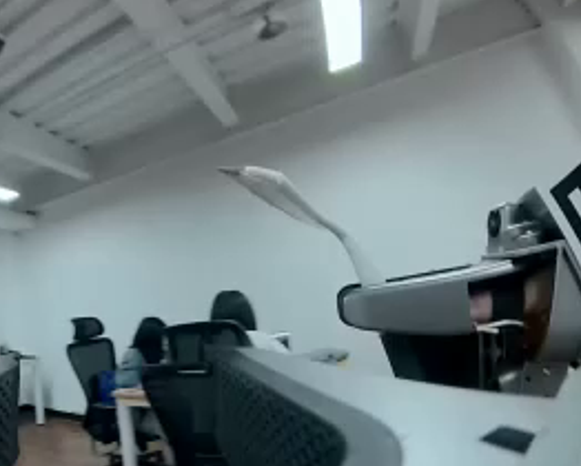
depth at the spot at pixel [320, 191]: 131.6 in.
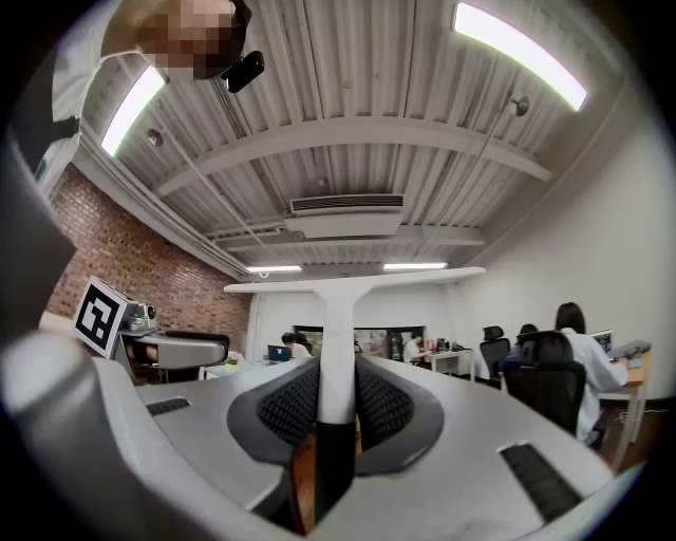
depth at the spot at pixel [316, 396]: 3.4 in.
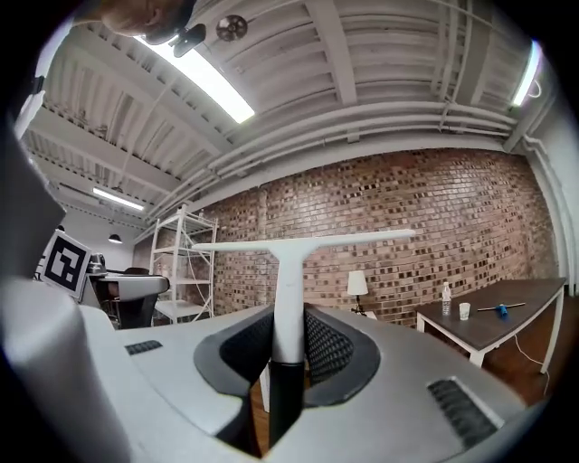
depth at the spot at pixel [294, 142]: 53.2 in.
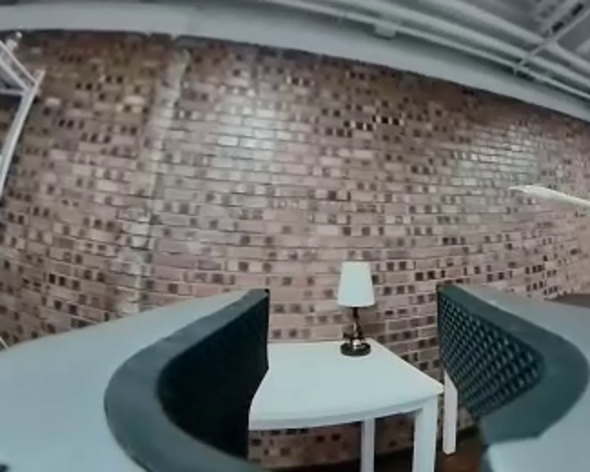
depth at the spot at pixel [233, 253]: 51.6 in.
